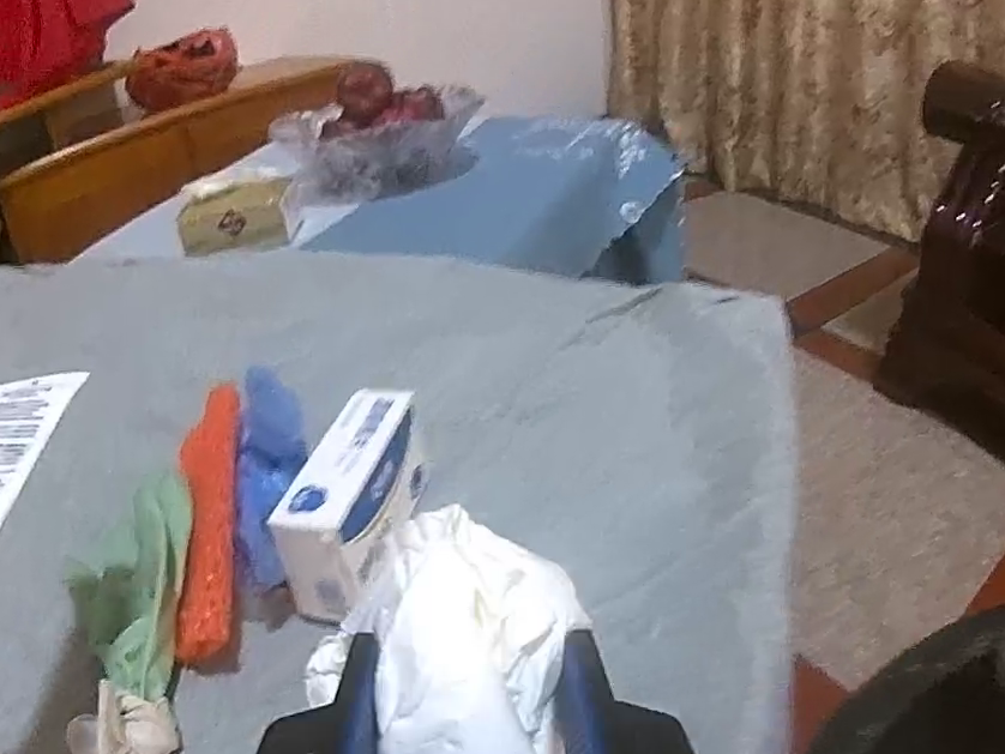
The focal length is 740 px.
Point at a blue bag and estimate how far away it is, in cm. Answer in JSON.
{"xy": [270, 440], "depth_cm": 31.6}
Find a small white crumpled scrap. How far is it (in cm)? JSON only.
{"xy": [128, 728], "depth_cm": 26.1}
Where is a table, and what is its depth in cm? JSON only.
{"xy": [590, 392], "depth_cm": 44.0}
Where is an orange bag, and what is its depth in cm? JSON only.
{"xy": [210, 524], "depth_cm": 31.1}
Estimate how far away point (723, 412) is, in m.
0.400
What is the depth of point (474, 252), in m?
0.647
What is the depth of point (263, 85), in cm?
135.8
